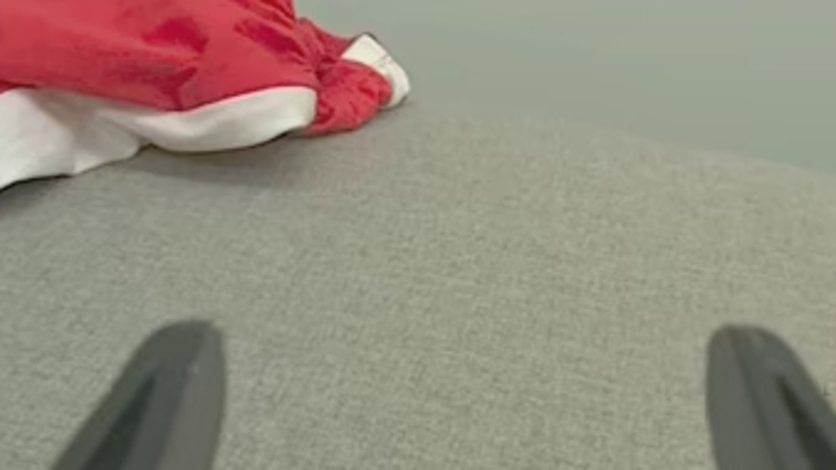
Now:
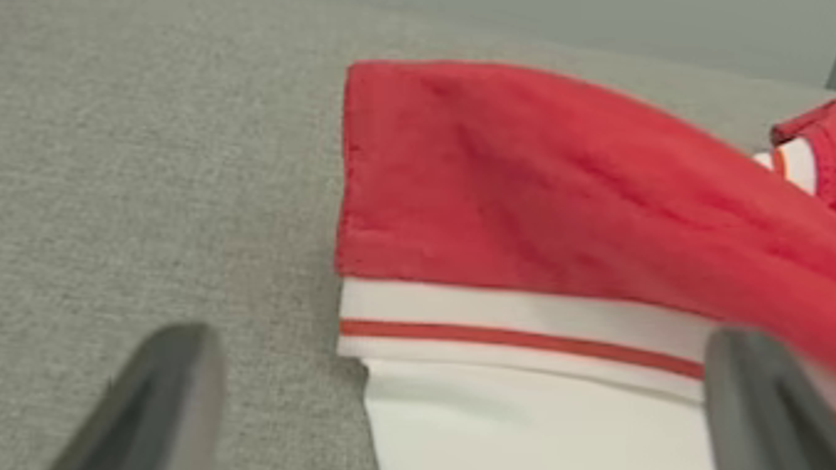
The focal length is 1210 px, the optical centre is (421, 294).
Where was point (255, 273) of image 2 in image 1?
[645, 371]
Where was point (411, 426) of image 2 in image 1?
out of view
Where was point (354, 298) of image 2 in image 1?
hidden
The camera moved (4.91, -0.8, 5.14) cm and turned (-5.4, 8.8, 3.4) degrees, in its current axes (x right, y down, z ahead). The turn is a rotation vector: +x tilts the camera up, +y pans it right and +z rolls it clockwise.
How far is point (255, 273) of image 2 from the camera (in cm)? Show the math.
Match in image 1: (645, 371)
Lens distortion: small
Corrected for the turn = (645, 371) rotated by (5.4, -8.8, -3.4) degrees = (457, 249)
Parallax in x = 457 − 255 = 202 px
Pixels from centre = 457 − 421 = 36 px
Depth = (focal length × move right − pixels from centre × move ahead) / parallax = (1210 × 4.91 − 36 × 5.14) / 202 = (5941.1 − 185.04) / 202 = 5756.06 / 202 = 28.5 cm
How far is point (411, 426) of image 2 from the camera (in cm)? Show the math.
Match in image 1: out of view, so can't triangulate
Depth ≈ 25.0 cm
